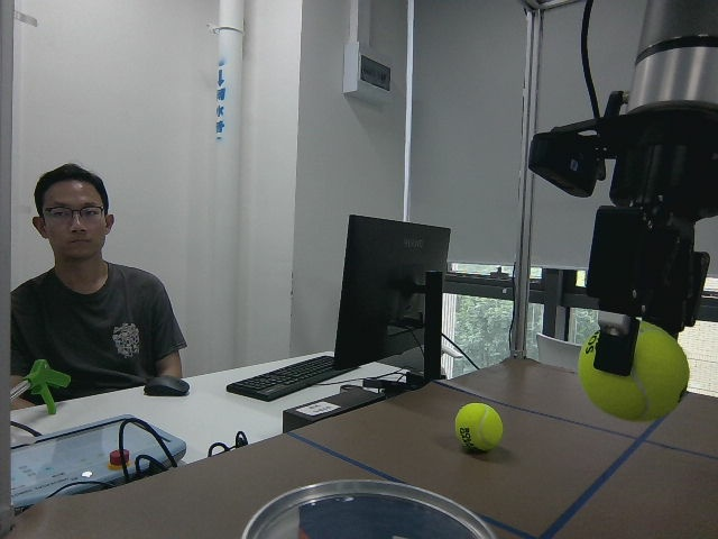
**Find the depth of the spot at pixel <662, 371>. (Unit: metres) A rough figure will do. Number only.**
0.3

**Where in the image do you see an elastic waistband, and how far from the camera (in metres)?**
Not in the image

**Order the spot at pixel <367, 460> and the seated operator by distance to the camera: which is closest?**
spot at pixel <367, 460>

